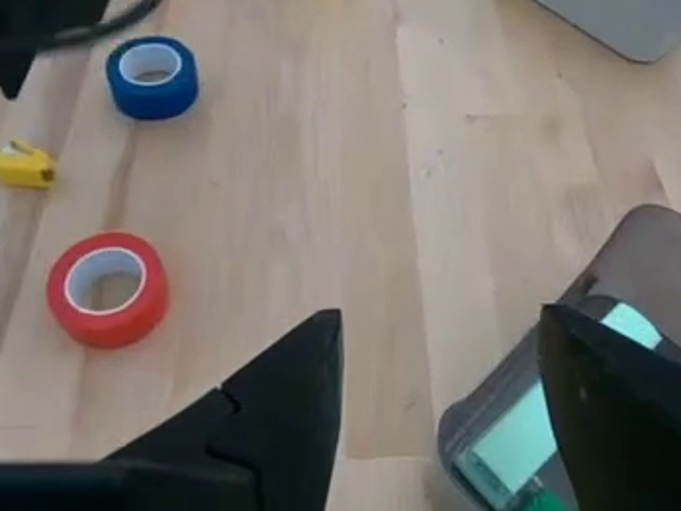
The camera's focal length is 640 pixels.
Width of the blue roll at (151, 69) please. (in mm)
59 mm
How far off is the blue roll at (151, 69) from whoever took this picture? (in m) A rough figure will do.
0.45 m
